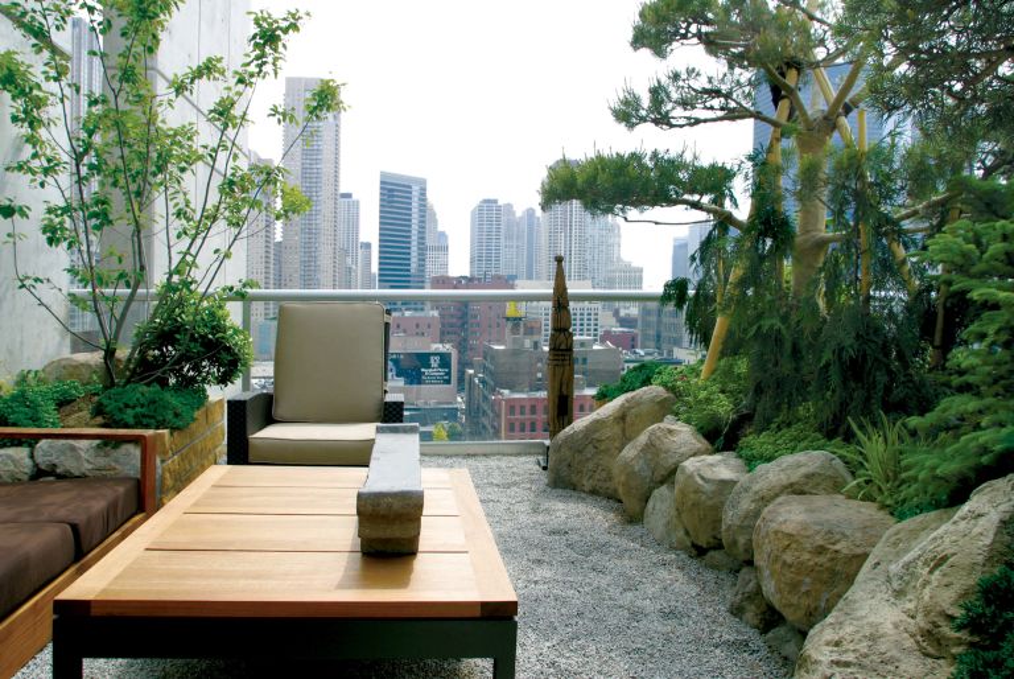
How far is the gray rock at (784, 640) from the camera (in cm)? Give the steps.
Edge pixels: (764, 634), (798, 656)
Real size ≈ 11.6 cm
Apparent size = √((798 − 764)² + (656 − 634)²) = 40 px
Focal length ≈ 850 px
Depth = focal length × real size ÷ apparent size = 850 × 11.6 ÷ 40 = 246.5 cm
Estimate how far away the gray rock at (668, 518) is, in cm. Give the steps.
Edge pixels: (667, 482), (690, 552)
Real size ≈ 30.9 cm
Apparent size = √((690 − 667)² + (552 − 482)²) = 74 px
Depth = focal length × real size ÷ apparent size = 850 × 30.9 ÷ 74 = 354.9 cm
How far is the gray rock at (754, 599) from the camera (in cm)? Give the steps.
Edge pixels: (740, 570), (770, 630)
Real size ≈ 21.1 cm
Apparent size = √((770 − 740)² + (630 − 570)²) = 67 px
Depth = focal length × real size ÷ apparent size = 850 × 21.1 ÷ 67 = 267.7 cm
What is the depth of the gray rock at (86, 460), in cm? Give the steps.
Edge pixels: (33, 458), (140, 458)
Real size ≈ 37.6 cm
Apparent size = 140 − 33 = 107 px
Depth = focal length × real size ÷ apparent size = 850 × 37.6 ÷ 107 = 298.7 cm
